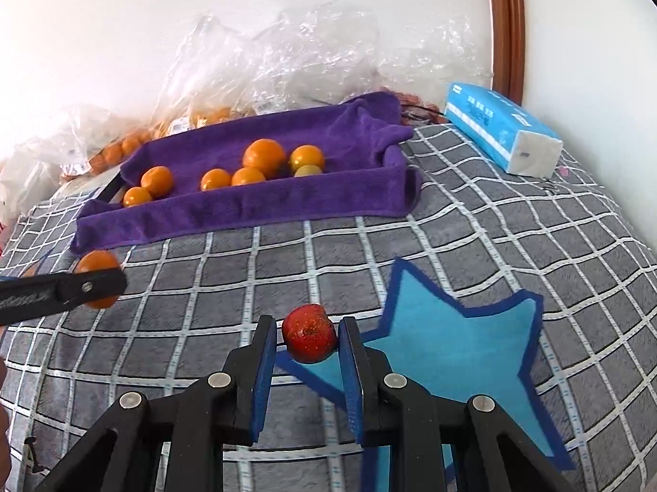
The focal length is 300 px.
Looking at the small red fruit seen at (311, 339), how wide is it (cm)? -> My estimate is 2.0cm.
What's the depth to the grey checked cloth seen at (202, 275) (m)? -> Maybe 0.212m.
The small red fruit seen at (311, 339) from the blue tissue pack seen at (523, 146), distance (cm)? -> Looks like 29.0cm.
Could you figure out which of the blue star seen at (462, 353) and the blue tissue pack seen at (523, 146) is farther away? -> The blue tissue pack lies farther out.
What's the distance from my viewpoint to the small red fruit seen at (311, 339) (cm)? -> 10.5cm.
